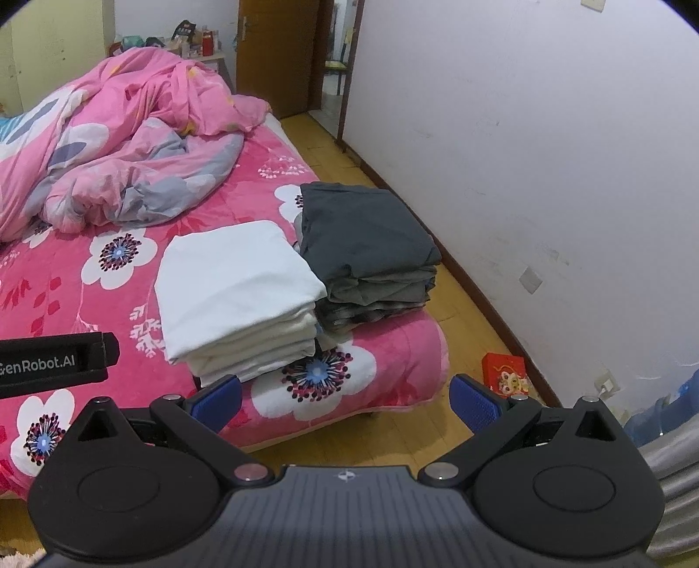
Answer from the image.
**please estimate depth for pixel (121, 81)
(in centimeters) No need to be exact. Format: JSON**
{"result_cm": 78}

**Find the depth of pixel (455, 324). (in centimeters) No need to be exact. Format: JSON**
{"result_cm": 135}

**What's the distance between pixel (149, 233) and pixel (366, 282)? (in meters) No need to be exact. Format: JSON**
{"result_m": 0.63}

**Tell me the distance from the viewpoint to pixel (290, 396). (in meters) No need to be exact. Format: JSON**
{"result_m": 0.58}

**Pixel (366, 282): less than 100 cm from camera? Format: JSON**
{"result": true}

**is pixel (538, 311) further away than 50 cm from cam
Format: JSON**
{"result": true}

